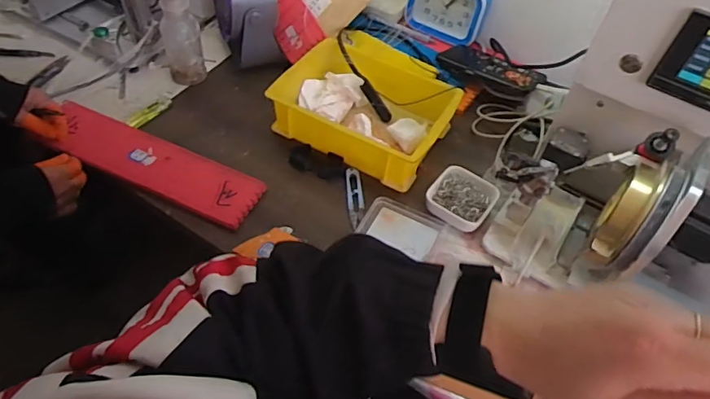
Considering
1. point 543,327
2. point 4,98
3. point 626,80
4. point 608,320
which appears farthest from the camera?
point 4,98

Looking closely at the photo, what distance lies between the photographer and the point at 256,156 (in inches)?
27.96

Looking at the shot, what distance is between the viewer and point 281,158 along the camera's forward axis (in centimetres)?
71.1

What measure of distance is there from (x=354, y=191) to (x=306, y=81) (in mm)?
204

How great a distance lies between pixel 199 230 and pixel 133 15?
401 millimetres

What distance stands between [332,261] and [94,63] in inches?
26.86

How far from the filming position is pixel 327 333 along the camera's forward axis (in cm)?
31.3

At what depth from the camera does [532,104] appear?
77.3cm

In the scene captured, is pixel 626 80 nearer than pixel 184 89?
Yes

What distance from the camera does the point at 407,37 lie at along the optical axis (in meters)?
0.866

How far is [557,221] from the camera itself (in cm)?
63.4

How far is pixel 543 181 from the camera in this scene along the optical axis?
1.752ft

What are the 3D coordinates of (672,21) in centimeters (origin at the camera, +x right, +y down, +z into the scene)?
(30.3, -17.0, 46.2)

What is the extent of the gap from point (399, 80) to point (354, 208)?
0.232m

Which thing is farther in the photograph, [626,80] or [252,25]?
[252,25]

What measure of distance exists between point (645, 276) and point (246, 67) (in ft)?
2.171

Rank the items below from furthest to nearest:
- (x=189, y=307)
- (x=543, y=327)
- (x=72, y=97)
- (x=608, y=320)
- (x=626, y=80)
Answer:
(x=72, y=97) > (x=626, y=80) > (x=189, y=307) > (x=543, y=327) > (x=608, y=320)

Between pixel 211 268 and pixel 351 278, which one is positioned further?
pixel 211 268

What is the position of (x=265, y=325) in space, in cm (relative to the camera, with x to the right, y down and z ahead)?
(-6.0, 8.5, 32.4)

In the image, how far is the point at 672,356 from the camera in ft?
0.738

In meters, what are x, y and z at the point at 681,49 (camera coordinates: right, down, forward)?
(0.315, -0.145, 0.466)

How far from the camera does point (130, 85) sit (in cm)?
78.1

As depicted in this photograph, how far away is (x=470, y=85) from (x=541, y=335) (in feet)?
1.999
